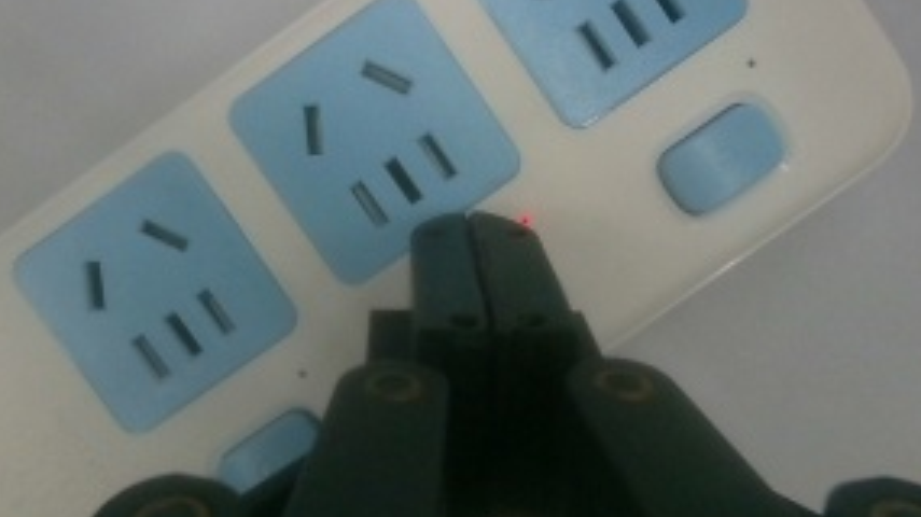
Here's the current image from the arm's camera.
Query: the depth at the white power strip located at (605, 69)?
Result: 0.107 metres.
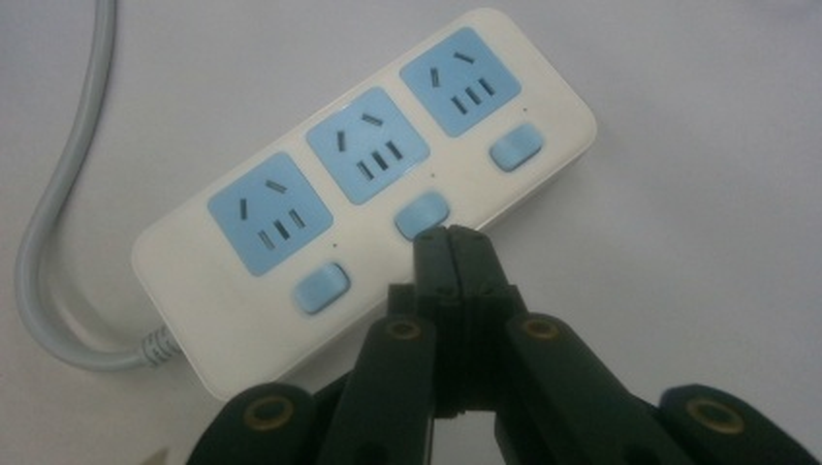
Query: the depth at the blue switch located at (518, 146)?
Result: 0.149 metres.
